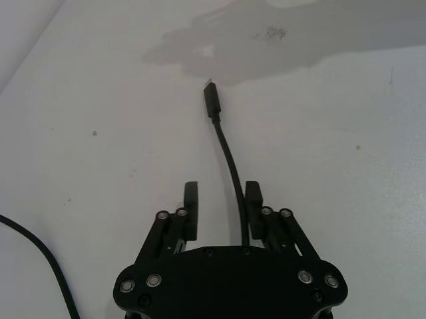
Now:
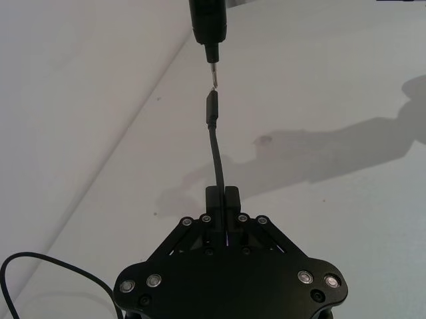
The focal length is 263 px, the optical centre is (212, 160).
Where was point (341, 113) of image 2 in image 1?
[408, 0]
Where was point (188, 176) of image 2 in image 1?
[149, 78]
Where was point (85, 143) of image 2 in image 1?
out of view
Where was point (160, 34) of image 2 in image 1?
out of view
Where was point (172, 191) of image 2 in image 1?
[122, 100]
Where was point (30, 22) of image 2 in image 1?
out of view
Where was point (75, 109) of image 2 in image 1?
out of view
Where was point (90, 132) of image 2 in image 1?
out of view
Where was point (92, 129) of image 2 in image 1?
out of view
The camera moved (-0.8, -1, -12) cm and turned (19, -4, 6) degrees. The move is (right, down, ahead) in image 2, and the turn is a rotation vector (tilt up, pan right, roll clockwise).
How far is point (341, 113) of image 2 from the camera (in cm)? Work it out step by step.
Same point in image 1: (408, 0)
Lens distortion: small
Corrected for the turn = (408, 0) rotated by (-19, 4, -6) degrees = (395, 80)
Parallax in x = 395 − 341 = 54 px
Pixels from centre = 395 − 212 = 183 px
Depth = (focal length × move right − pixels from centre × move ahead) ÷ parallax = (263 × (-0.8) − 183 × (-12)) ÷ 54 = (-210.4 − (-2196)) ÷ 54 = 1985.6 ÷ 54 = 36.8 cm
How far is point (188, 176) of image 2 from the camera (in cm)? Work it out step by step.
Same point in image 1: (149, 78)
Lens distortion: small
Corrected for the turn = (149, 78) rotated by (-19, 4, -6) degrees = (167, 174)
Parallax in x = 167 − 188 = -21 px
Pixels from centre = 167 − 212 = -45 px
Depth = (focal length × move right − pixels from centre × move ahead) ÷ parallax = (263 × (-0.8) − (-45) × (-12)) ÷ (-21) = (-210.4 − 540) ÷ (-21) = -750.4 ÷ (-21) = 35.7 cm
